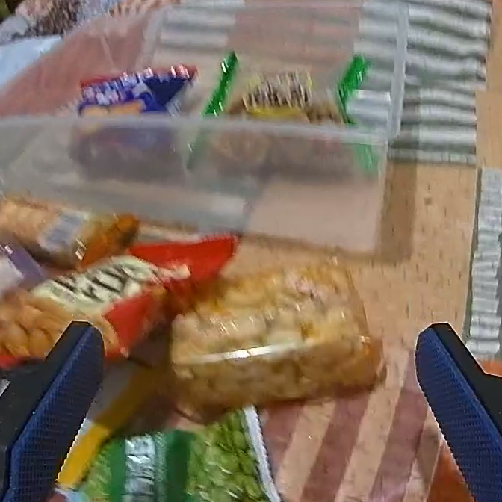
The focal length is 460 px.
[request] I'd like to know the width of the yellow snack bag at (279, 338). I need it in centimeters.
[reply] Maybe 7.3 cm.
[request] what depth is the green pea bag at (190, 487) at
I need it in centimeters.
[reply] I'd estimate 13.6 cm.
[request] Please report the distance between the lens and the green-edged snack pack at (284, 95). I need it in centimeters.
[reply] Its depth is about 24.6 cm.
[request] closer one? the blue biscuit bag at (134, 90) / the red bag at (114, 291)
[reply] It looks like the red bag is nearer.
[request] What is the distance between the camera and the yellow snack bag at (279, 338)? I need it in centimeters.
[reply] About 16.0 cm from the camera.
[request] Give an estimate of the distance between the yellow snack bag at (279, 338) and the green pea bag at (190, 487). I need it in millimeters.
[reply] Somewhere around 62 mm.
